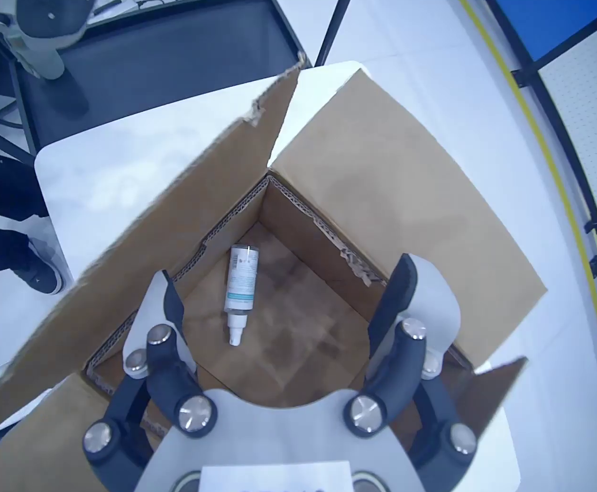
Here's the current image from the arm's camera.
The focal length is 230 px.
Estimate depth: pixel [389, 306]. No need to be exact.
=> 9 cm
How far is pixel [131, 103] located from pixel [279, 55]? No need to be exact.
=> 45 cm
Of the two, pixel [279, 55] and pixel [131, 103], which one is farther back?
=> Pixel [279, 55]
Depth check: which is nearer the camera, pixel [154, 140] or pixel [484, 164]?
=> Pixel [154, 140]
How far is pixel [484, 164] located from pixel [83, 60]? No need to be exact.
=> 189 cm
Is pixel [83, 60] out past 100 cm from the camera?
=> Nope
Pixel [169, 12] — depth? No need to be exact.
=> 62 cm
